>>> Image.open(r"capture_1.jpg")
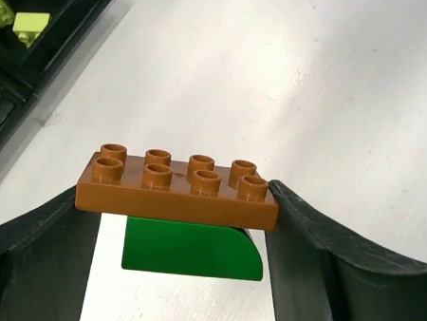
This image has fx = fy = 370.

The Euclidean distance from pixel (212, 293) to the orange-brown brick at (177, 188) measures 0.20 meters.
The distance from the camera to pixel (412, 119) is 0.32 meters.
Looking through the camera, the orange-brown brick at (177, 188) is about 0.12 meters away.
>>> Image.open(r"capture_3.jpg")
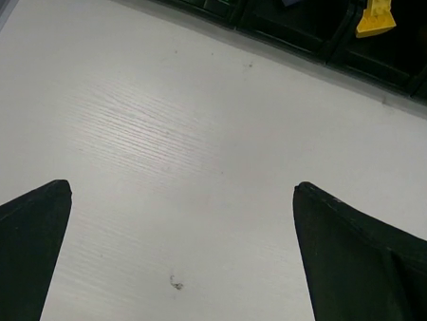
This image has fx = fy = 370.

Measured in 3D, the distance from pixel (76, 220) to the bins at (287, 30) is 0.32 meters.
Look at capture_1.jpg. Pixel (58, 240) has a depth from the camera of 0.10 meters.
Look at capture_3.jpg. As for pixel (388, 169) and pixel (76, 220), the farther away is pixel (388, 169).
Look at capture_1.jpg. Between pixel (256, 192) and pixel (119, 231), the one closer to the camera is pixel (256, 192).
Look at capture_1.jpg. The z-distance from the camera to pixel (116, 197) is 0.11 meters.
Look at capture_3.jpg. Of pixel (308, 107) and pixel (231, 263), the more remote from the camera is pixel (308, 107).
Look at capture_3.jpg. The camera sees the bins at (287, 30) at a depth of 0.44 meters.
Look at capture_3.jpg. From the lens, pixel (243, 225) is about 0.42 meters away.
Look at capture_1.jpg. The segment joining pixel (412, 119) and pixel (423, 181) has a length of 0.05 meters.
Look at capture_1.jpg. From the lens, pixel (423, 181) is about 0.31 meters away.
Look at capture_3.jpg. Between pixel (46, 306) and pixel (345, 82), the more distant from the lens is pixel (345, 82).
